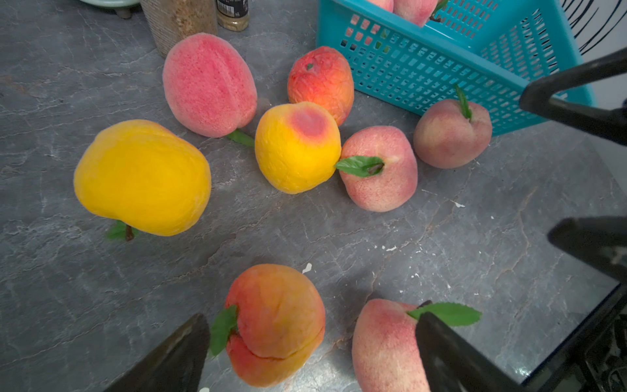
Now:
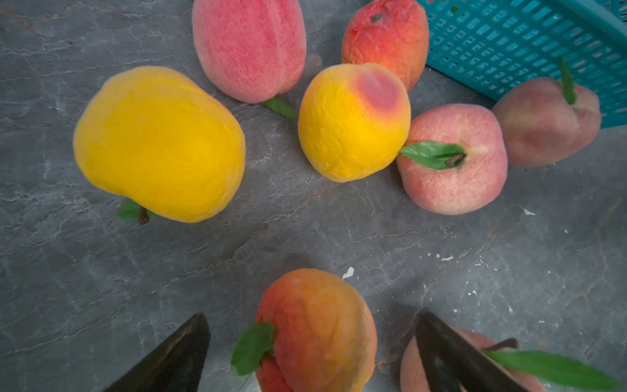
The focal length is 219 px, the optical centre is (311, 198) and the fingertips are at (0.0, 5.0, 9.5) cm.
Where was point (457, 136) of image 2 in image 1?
[376, 150]
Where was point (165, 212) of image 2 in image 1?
[147, 228]
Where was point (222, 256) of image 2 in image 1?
[197, 264]
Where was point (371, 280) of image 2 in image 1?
[327, 272]
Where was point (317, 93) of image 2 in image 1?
[264, 127]
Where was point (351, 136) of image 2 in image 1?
[291, 157]
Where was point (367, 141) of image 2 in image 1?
[303, 161]
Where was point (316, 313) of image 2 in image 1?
[267, 291]
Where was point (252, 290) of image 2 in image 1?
[224, 290]
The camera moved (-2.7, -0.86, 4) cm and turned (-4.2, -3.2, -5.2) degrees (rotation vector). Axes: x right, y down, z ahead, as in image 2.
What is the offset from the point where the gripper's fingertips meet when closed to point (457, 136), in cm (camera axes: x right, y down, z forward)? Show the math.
Same point in image 1: (376, 150)
Lens distortion: small
Corrected for the turn = (376, 150) rotated by (4.2, 3.2, 5.2) degrees = (396, 139)
Parallax in x = 396 - 457 = -61 px
Pixels from centre = 396 - 311 = 85 px
Depth = (focal length * move right - pixels from centre * move ahead) / parallax = (219 * (-2.7) - 85 * 4) / (-61) = (-591.3 - 340) / (-61) = -931.3 / (-61) = 15.3 cm
Right of the camera ~ 10.2 cm
Down from the camera ~ -4.0 cm
Offset = (right, down, depth) - fingertips = (10.2, -4.0, 15.3) - (0.0, 5.0, 9.5) = (10.2, -9.0, 5.8) cm
Between the fingers? no
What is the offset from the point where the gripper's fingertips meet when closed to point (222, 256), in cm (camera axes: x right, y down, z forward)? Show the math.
Same point in image 1: (197, 264)
Lens distortion: small, but non-square pixels can throw off triangulation
Depth ~ 15.5 cm
Right of the camera ~ -6.3 cm
Down from the camera ~ 3.9 cm
Offset = (right, down, depth) - fingertips = (-6.3, 3.9, 15.5) - (0.0, 5.0, 9.5) = (-6.3, -1.1, 6.0) cm
Between the fingers? no
